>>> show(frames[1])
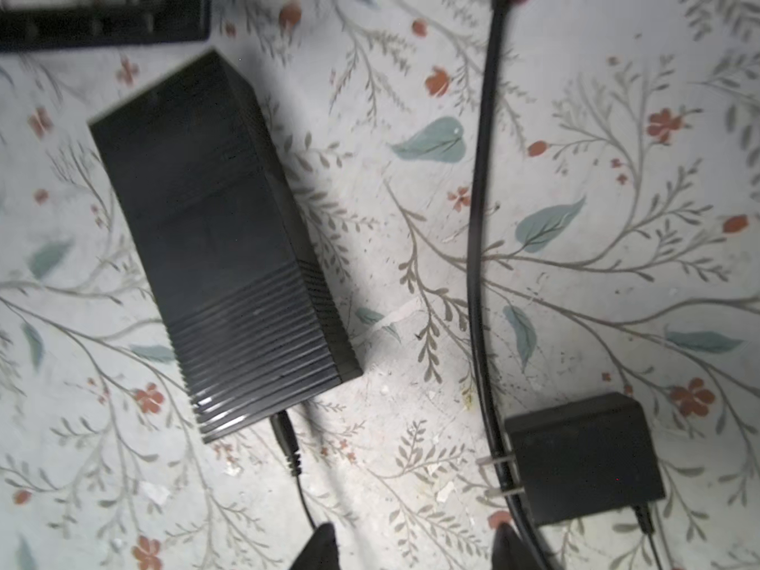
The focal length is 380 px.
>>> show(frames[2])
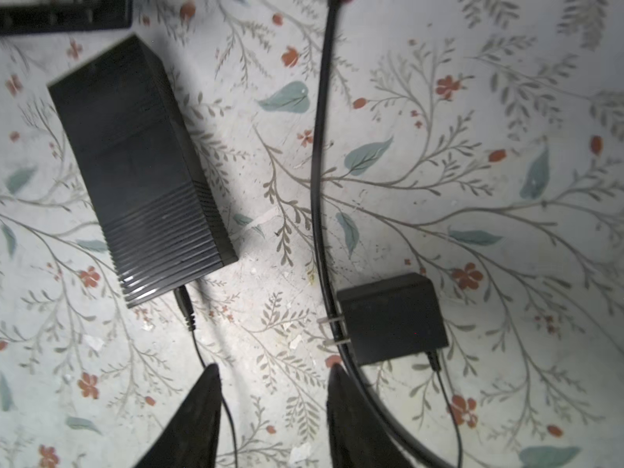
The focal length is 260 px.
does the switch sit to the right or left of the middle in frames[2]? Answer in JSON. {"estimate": "left"}
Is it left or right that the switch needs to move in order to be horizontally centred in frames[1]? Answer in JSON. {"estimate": "right"}
